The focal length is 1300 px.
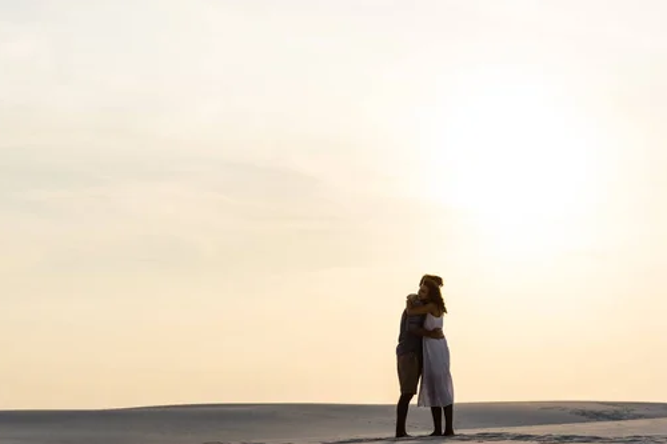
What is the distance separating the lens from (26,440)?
19935 millimetres

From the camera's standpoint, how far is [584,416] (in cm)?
2587

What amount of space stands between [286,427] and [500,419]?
4653 mm

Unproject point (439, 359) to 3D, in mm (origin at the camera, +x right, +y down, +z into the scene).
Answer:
(1305, 1691, 15986)

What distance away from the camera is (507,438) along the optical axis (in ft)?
45.2

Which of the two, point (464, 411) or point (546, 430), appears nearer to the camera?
point (546, 430)

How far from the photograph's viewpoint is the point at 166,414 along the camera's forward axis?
25.2m

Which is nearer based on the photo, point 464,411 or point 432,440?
point 432,440

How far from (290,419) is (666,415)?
25.3 feet

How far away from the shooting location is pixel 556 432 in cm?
1485

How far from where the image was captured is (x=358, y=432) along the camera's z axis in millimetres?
22656

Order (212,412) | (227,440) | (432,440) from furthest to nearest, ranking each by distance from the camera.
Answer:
(212,412) → (227,440) → (432,440)

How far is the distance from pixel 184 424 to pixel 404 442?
10592mm

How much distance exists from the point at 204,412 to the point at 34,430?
4478 millimetres

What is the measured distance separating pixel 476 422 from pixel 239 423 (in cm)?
480

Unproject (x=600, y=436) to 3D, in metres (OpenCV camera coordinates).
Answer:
(2.71, 2.18, 13.16)

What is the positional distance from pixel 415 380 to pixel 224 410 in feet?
34.9

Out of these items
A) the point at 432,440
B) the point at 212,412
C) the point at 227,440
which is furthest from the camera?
the point at 212,412

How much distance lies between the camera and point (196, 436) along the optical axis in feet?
72.9

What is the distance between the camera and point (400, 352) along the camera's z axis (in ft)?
52.8

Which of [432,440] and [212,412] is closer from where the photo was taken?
[432,440]

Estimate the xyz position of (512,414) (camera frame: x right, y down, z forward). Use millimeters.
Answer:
(3672, 3933, 26599)

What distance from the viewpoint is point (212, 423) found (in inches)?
950
